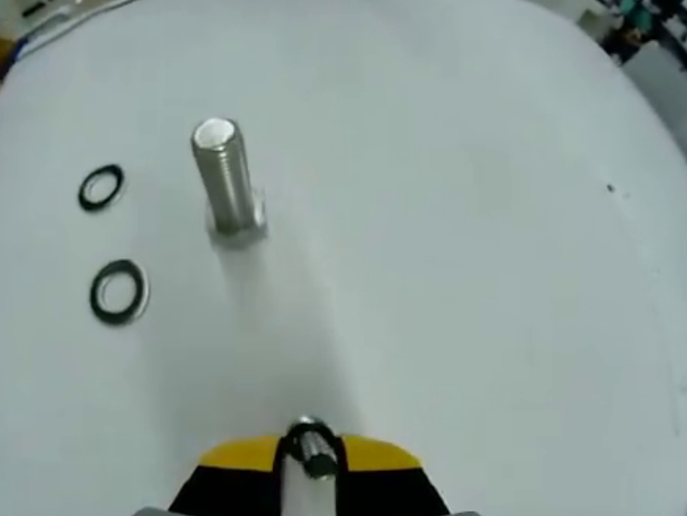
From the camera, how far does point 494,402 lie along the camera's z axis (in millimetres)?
149

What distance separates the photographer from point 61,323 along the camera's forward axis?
127mm

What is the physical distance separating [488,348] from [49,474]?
0.245 metres

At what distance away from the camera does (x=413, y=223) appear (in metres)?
0.181

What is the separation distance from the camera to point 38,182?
0.156 metres

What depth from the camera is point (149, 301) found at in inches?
5.54

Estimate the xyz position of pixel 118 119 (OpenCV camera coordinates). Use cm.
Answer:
(-15.6, -10.5, 18.5)

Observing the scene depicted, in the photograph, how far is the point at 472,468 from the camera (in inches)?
5.25

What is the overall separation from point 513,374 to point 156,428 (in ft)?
0.597

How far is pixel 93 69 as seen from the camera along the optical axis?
0.209 meters

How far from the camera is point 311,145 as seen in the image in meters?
0.193

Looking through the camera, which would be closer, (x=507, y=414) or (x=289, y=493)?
(x=289, y=493)

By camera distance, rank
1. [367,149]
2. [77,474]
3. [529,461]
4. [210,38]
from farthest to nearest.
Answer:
[210,38], [367,149], [529,461], [77,474]

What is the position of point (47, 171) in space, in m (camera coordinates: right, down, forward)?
(-0.204, -0.069, 0.161)

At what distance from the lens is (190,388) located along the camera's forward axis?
12.9 cm

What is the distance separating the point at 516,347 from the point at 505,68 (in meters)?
0.294

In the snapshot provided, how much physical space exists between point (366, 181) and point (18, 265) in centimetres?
22.3

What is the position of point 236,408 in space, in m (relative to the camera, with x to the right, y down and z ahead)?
(-0.046, 0.065, 0.129)

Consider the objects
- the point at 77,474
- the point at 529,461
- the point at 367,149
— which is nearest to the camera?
the point at 77,474

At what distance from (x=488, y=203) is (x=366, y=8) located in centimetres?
26.3

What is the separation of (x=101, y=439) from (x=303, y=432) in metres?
0.100

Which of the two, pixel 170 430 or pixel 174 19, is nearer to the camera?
pixel 170 430

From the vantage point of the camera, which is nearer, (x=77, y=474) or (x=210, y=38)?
(x=77, y=474)
